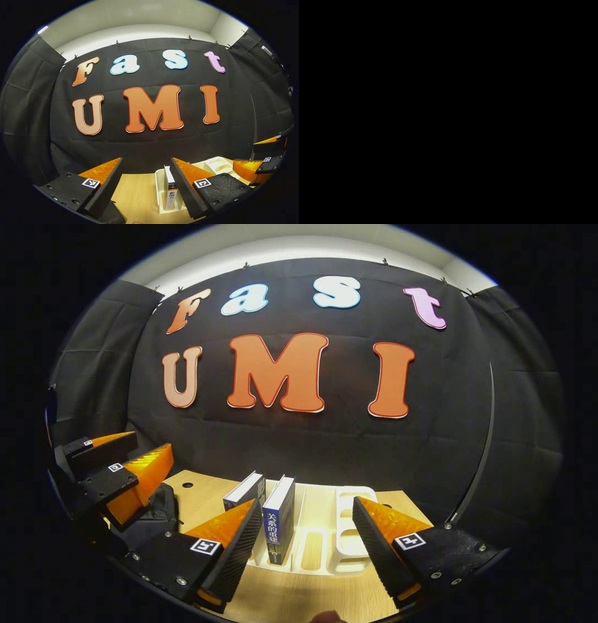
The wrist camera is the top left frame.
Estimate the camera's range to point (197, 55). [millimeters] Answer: 658
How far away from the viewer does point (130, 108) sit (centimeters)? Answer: 62.9
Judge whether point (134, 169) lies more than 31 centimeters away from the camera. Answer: Yes.
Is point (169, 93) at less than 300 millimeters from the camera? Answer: No.
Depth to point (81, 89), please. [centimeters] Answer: 65.8
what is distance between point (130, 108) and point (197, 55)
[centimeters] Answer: 76.2
